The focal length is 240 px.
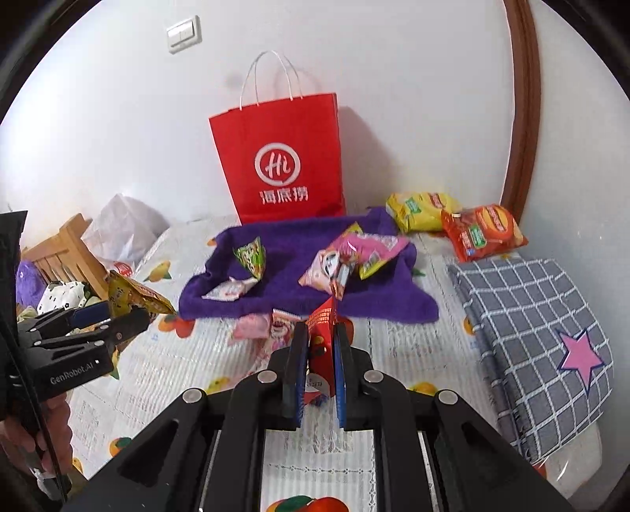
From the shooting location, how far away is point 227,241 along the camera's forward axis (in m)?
0.467

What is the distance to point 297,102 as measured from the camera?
0.332 meters

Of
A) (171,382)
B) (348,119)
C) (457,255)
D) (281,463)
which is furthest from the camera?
(348,119)

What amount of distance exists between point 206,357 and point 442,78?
698mm

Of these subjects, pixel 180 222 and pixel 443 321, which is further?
pixel 180 222

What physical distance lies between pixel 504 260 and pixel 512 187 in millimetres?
303

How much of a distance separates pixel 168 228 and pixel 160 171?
19.6cm

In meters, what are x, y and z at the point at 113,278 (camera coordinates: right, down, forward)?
(-0.157, 0.008, 0.135)

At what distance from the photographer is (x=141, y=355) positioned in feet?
0.992

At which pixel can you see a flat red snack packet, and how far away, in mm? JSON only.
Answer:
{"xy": [323, 343], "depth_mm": 111}

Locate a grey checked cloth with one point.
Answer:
(532, 315)

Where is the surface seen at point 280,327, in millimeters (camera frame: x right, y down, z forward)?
(-51, 76, 302)

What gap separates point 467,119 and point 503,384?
549 millimetres

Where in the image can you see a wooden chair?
(59, 256)

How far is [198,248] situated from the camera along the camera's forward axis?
0.512m

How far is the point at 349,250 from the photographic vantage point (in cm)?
38.9

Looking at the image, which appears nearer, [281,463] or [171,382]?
[281,463]

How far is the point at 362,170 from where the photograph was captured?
20.92 inches

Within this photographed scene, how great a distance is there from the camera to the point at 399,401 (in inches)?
2.54

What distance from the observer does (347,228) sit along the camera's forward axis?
429mm
